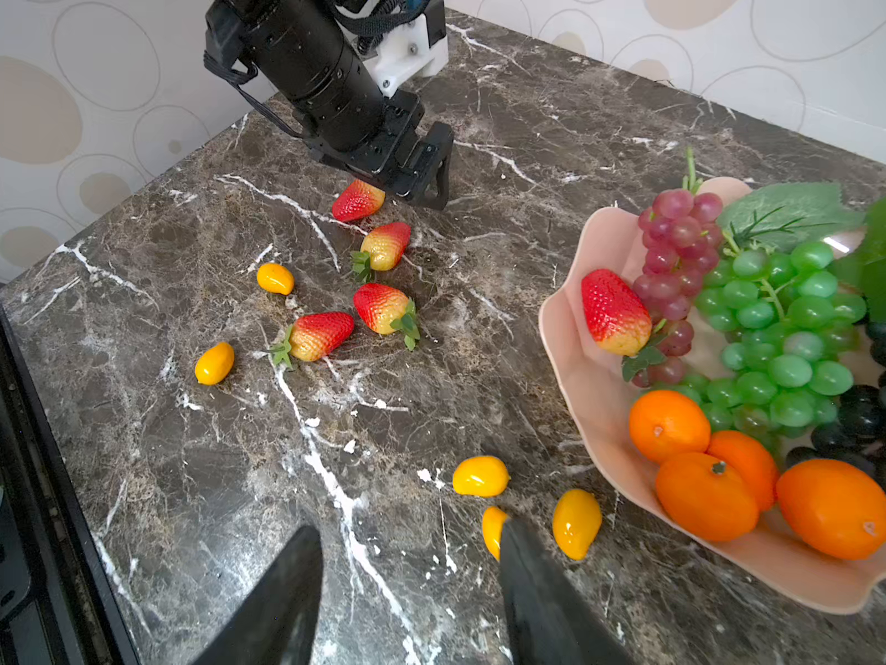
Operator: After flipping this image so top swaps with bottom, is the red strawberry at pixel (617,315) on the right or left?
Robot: right
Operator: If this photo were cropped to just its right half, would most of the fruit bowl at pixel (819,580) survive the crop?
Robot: yes
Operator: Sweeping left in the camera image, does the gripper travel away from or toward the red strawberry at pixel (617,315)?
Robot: away from
